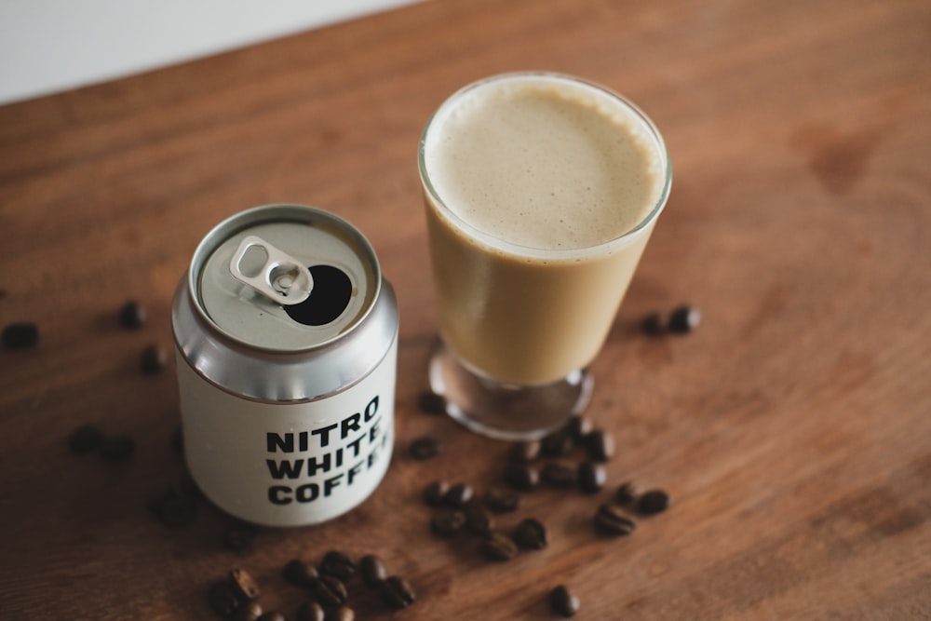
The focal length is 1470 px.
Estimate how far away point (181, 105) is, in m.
0.596
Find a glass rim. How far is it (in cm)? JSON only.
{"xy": [532, 249], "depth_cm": 44.5}
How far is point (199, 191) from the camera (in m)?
0.568
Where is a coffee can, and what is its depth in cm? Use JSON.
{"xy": [286, 364], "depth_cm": 42.1}
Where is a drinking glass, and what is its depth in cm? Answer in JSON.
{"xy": [532, 242], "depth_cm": 45.2}
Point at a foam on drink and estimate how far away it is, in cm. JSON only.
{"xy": [545, 163], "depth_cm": 47.3}
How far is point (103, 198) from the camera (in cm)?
56.2
